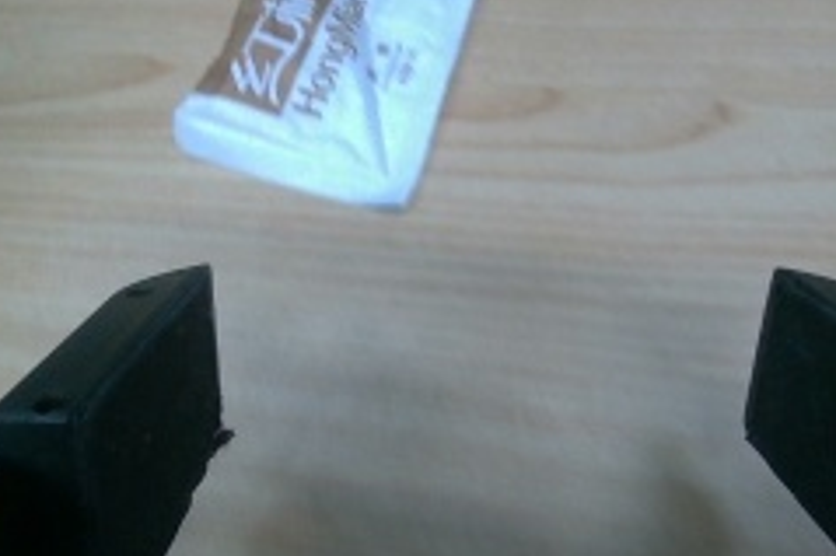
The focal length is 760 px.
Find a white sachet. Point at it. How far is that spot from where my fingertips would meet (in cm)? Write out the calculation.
Where the fingertips would meet: at (468, 327), depth ≈ 11.2 cm
White sachet: at (337, 61), depth ≈ 15.5 cm
Forward = object depth - fingertip depth = 15.5 - 11.2 = 4.3 cm
Right of the fingertips ≈ -2.3 cm
Down from the fingertips ≈ -5.2 cm
Distance = sqrt(forward^2 + right^2 + down^2) = sqrt(4.3^2 + (-2.3)^2 + (-5.2)^2) = 7.1 cm
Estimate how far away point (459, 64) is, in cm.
16.0
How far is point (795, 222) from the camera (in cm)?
13.5
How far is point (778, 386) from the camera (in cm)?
9.0
